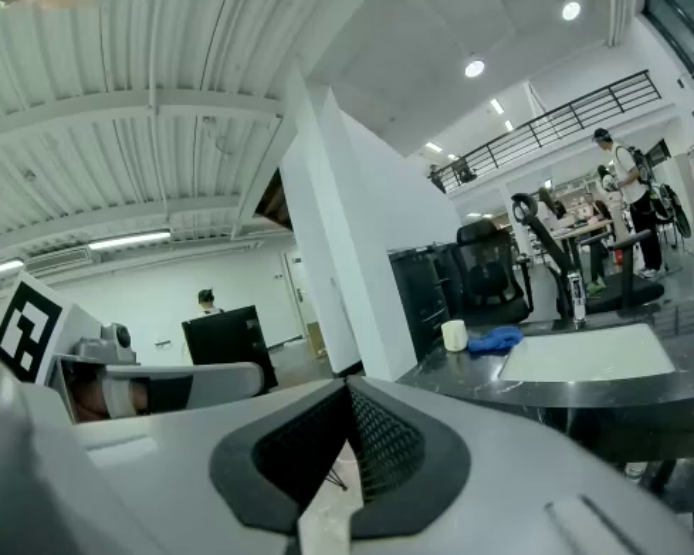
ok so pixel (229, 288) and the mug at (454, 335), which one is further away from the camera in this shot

Pixel (229, 288)

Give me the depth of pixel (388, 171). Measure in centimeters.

About 283.2 cm

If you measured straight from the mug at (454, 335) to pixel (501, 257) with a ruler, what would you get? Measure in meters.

About 1.208 m

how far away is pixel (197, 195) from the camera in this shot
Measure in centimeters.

About 244.5 cm

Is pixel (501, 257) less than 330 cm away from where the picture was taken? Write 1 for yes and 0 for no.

1

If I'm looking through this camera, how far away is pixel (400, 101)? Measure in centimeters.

About 457.1 cm

